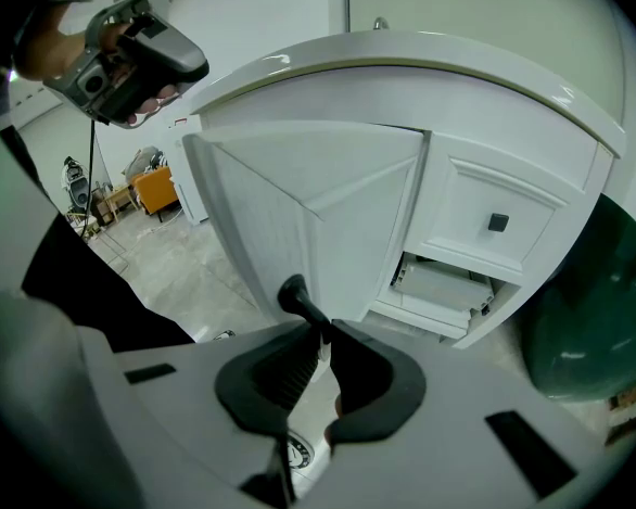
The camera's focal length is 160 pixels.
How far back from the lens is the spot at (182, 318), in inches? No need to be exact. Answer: 26 in
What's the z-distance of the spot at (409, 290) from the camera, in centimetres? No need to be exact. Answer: 41 cm
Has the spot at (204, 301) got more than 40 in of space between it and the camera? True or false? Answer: false
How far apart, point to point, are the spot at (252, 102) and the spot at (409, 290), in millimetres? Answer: 606 mm
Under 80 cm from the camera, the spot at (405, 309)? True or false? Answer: true
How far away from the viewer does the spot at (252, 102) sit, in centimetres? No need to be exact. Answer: 27 cm
